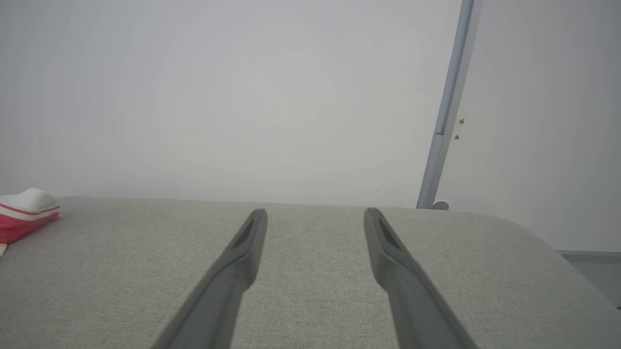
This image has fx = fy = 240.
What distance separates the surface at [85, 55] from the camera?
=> 50.3 centimetres
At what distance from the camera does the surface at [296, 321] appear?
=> 23.3 centimetres
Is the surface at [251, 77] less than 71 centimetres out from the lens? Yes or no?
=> yes
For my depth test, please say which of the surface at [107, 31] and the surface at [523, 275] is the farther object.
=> the surface at [107, 31]
